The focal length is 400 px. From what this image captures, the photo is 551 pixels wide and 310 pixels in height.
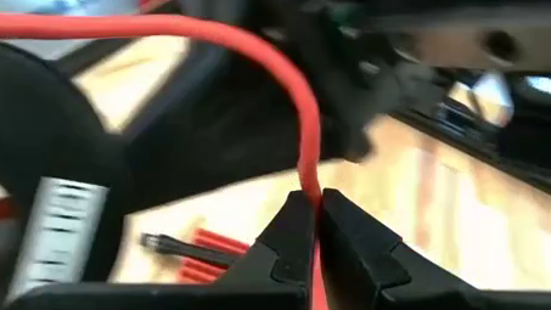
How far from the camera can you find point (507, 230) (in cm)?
44.2

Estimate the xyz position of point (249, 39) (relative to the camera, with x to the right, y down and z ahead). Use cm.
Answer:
(-0.6, -2.8, 9.4)

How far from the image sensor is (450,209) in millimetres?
439

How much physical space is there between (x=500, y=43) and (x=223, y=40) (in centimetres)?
5.7

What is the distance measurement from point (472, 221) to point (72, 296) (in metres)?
0.467

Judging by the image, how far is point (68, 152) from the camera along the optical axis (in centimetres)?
7.3

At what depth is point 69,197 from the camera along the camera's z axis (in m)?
0.076

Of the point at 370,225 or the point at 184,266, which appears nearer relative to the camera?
the point at 370,225

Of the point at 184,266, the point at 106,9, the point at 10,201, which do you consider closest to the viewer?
the point at 10,201

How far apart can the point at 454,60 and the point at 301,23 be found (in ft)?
0.109

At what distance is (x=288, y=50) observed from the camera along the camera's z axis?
0.303 feet

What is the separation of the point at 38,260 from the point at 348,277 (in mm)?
58

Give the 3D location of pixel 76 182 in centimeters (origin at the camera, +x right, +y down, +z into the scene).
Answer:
(-3.9, 0.5, 7.6)

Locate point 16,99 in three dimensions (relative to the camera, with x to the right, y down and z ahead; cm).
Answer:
(-4.5, -1.0, 6.7)

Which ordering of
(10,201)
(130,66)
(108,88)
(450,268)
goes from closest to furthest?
1. (10,201)
2. (450,268)
3. (108,88)
4. (130,66)

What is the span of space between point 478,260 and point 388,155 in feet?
0.481

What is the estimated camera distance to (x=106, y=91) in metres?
0.410

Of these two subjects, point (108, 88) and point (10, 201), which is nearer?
point (10, 201)

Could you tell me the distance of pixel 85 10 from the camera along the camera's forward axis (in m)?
1.873

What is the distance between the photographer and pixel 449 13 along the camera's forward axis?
0.070 m

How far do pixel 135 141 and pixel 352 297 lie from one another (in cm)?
6.4

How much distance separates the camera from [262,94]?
10.6 cm

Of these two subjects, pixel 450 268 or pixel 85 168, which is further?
pixel 450 268
